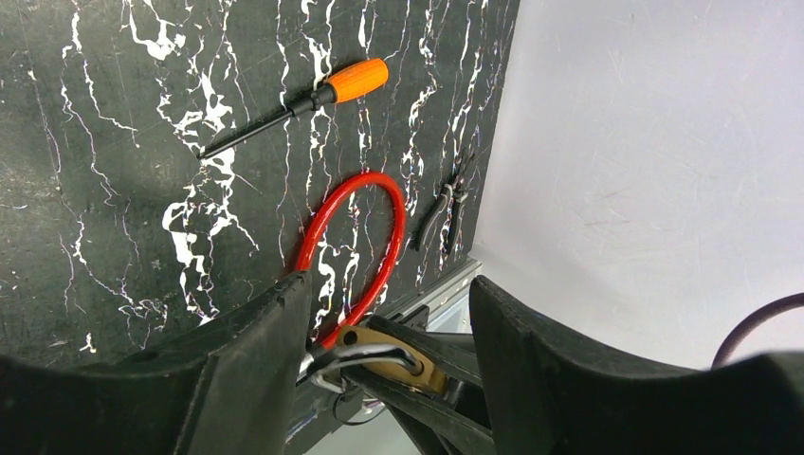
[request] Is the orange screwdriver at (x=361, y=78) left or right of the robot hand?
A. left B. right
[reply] A
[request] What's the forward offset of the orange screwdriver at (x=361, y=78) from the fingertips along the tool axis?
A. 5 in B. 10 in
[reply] B
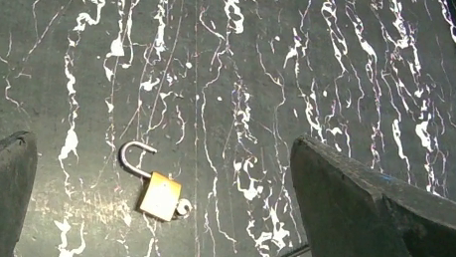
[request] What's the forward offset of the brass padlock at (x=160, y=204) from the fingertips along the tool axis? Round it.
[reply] 3 in.
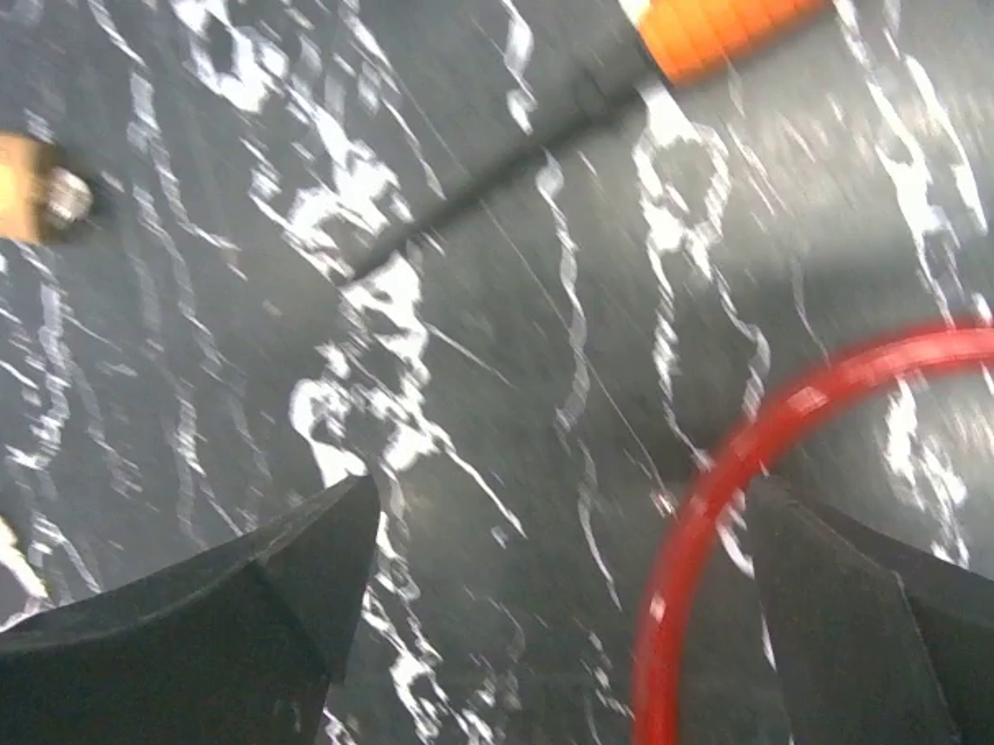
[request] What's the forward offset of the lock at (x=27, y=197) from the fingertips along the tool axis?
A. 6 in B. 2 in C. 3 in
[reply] A
